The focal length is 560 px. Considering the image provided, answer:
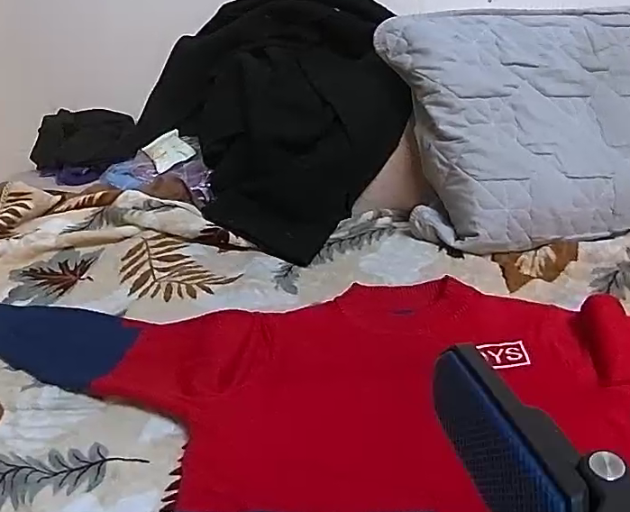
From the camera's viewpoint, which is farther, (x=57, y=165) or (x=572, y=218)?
(x=57, y=165)

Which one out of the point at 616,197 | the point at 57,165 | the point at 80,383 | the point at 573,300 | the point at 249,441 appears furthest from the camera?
the point at 57,165

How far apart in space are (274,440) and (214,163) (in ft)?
1.673

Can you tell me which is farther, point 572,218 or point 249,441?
point 572,218

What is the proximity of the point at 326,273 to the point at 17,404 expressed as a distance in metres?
0.399

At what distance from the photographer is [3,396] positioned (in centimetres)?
49.6

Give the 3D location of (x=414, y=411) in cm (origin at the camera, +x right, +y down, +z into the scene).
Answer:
(9.5, 14.3, 49.4)

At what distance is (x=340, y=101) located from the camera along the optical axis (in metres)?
0.798

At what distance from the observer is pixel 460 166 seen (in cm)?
70.1

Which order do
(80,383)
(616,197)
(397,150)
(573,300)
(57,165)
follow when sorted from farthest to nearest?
(57,165)
(397,150)
(616,197)
(573,300)
(80,383)

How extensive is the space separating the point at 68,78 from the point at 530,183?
948mm

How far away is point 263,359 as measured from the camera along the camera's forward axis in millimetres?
548

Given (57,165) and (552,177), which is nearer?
(552,177)

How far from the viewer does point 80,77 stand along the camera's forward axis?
1.071 metres

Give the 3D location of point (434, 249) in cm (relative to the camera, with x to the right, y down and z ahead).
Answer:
(16.3, -0.6, 74.0)

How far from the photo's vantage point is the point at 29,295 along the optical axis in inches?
26.09

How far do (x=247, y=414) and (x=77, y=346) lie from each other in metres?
0.220

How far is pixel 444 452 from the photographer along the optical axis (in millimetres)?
449

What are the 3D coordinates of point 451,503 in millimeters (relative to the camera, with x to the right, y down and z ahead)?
(115, 195, 400)

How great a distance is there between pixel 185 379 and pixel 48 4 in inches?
35.94

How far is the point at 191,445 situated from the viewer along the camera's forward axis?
0.452 metres

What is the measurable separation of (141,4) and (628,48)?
0.916m

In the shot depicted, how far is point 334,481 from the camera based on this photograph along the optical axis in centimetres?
42.5
